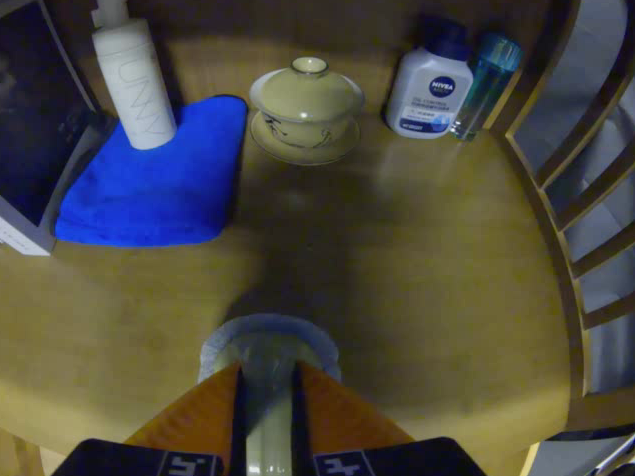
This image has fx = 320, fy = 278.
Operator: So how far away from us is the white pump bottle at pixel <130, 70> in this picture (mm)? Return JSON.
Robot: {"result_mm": 174}
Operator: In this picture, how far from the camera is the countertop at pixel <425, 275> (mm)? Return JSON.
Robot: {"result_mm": 205}
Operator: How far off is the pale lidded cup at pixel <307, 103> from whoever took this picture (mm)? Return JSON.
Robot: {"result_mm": 194}
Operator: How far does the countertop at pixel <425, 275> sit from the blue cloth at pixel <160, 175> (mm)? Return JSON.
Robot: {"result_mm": 199}
